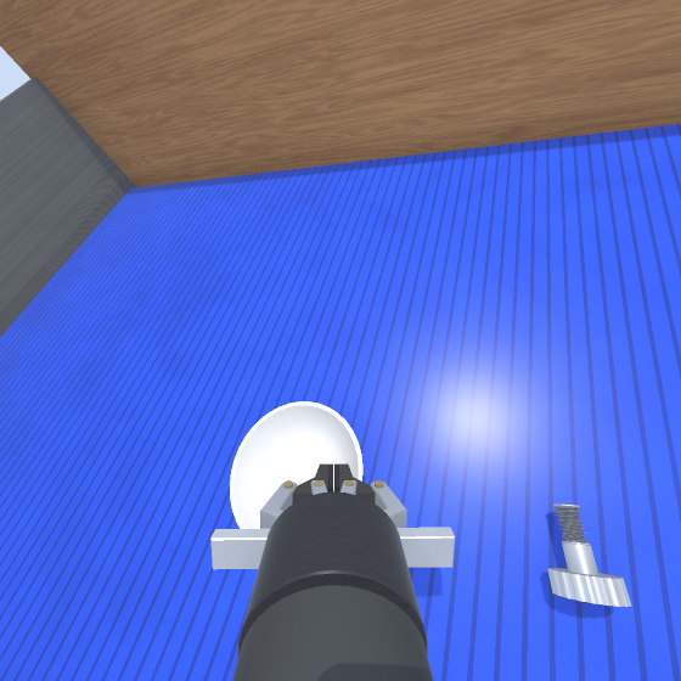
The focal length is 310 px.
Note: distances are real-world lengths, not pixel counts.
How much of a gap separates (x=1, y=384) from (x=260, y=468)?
1.274 feet

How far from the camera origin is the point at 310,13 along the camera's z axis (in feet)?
0.979

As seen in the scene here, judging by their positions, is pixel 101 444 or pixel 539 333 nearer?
pixel 539 333

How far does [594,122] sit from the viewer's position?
30.9cm

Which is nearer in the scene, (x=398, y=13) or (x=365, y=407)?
(x=365, y=407)

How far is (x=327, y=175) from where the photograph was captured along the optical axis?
0.403 metres

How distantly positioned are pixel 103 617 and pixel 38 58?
2.152ft

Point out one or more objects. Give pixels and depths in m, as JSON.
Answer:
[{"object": "bolt", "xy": [583, 567], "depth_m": 0.141}, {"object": "bowl", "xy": [288, 455], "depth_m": 0.224}]

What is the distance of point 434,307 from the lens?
10.11 inches

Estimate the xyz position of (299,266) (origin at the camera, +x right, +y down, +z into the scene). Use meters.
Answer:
(-0.044, -0.079, 0.329)

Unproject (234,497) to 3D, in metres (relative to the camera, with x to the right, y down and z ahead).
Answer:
(-0.071, 0.106, 0.206)

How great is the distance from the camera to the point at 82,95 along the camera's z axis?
447mm

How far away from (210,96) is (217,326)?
311 millimetres

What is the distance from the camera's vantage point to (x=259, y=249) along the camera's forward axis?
36.4cm

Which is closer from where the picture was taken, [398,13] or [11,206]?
[398,13]

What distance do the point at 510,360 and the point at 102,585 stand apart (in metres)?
0.331

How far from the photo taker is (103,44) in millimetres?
377

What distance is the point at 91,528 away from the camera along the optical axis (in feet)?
0.801
